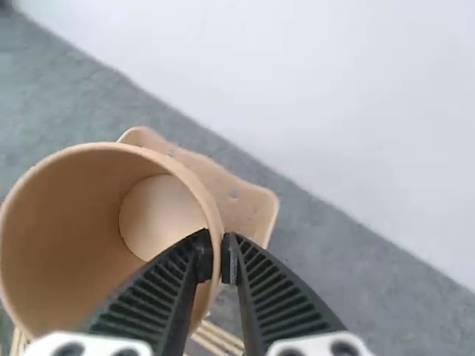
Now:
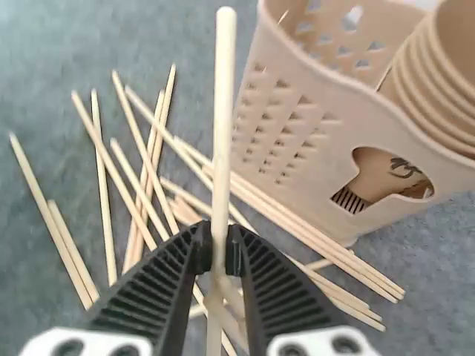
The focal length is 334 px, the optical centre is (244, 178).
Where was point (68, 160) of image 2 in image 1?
out of view
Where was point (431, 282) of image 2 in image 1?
hidden
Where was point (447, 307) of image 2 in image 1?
hidden
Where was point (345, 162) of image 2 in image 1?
hidden
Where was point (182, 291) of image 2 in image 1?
on the gripper
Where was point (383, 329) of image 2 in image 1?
out of view
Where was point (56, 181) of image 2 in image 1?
out of view
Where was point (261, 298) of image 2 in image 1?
on the gripper
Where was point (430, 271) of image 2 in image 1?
hidden
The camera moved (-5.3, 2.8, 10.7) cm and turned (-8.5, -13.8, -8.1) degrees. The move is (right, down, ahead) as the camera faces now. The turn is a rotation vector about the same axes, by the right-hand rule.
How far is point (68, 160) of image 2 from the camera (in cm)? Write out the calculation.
Same point in image 1: out of view, so can't triangulate
Depth ≈ 27.2 cm
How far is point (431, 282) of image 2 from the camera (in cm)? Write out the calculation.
Same point in image 1: hidden, so can't triangulate
Depth ≈ 29.5 cm
